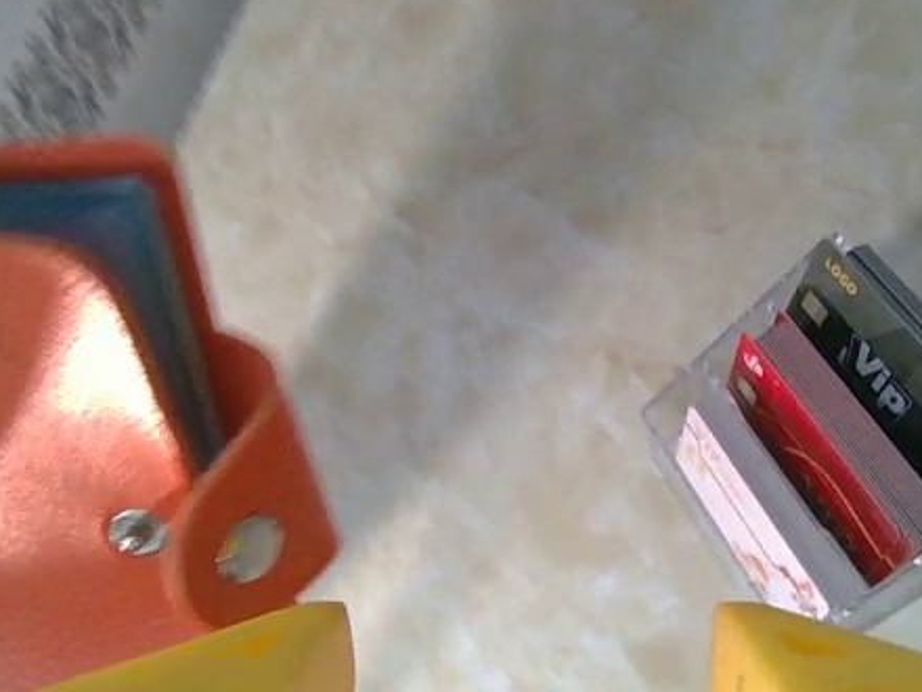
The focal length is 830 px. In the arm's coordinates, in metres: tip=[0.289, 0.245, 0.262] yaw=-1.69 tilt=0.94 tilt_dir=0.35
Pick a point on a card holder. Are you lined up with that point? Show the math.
Card holder: pixel (26, 428)
Where the gripper would land, going straight down: (903, 631)
Offset right in the picture: about -0.066 m
Offset up in the picture: about 0.028 m
Picture right, in the arm's axes = (cos(yaw), sin(yaw)) = (cos(-1.69), sin(-1.69)) = (-0.119, -0.993)
Picture up, in the arm's axes = (-sin(yaw), cos(yaw)) = (0.993, -0.119)
Move = offset right * picture right + offset up * picture up = -0.066 * (-0.119, -0.993) + 0.028 * (0.993, -0.119) = (0.036, 0.062) m
Goal = tip + move = (0.289, 0.245) + (0.036, 0.062) = (0.325, 0.307) m
Length of the move = sqrt(0.036^2 + 0.062^2) = 0.072 m
Lined up (within 0.02 m)? 0.072 >= 0.02, so no
